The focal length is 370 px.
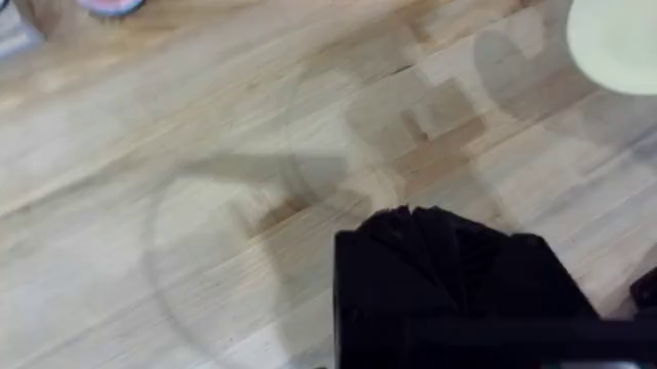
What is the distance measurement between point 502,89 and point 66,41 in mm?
494

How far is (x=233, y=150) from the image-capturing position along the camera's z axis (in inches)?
16.10

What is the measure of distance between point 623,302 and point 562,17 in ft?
1.234

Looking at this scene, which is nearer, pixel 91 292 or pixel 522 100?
pixel 91 292

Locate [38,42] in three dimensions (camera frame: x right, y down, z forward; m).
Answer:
(-0.290, -0.147, 0.377)

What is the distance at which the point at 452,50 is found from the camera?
455 millimetres

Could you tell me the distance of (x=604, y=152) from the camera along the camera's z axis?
1.589 ft

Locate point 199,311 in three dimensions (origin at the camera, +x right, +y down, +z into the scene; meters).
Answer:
(-0.134, 0.131, 0.397)

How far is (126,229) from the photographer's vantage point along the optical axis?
0.389 m

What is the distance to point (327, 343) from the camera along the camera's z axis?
0.419 meters

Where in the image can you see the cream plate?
(615, 40)

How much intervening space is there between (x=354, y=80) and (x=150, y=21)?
9.03 inches

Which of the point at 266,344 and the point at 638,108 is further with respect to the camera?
the point at 638,108

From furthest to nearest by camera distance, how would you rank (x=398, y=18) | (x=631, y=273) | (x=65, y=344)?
1. (x=631, y=273)
2. (x=398, y=18)
3. (x=65, y=344)

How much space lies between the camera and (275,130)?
1.367 feet

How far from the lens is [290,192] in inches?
16.42

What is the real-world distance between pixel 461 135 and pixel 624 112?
23.5 centimetres

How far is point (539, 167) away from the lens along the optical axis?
46.8 centimetres
